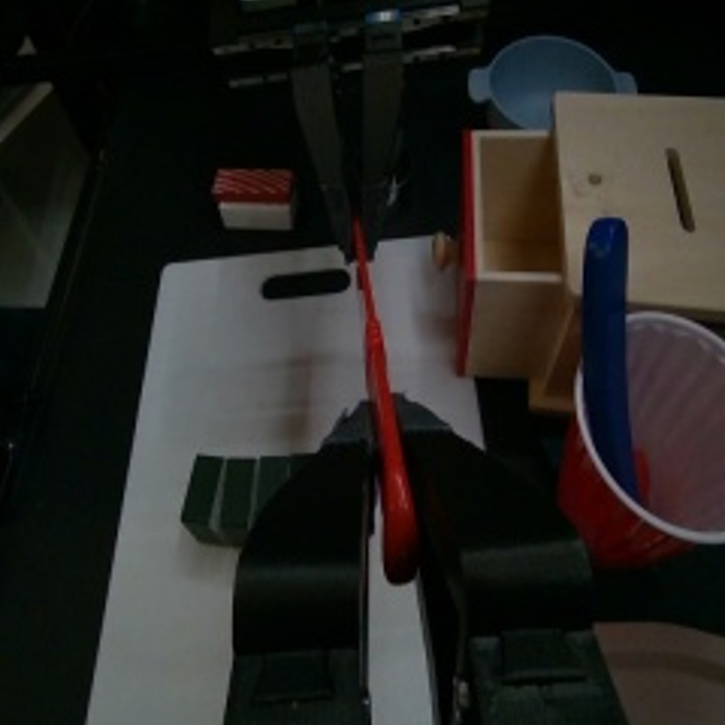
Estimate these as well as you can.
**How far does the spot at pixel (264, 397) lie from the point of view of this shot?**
37.2 cm.

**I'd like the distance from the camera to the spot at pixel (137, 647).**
30.2 cm.

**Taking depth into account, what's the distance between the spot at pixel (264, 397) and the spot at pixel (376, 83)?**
20.8 cm.

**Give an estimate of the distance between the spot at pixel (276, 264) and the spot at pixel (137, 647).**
24.8 cm.

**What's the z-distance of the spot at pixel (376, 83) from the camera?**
22.3 cm.

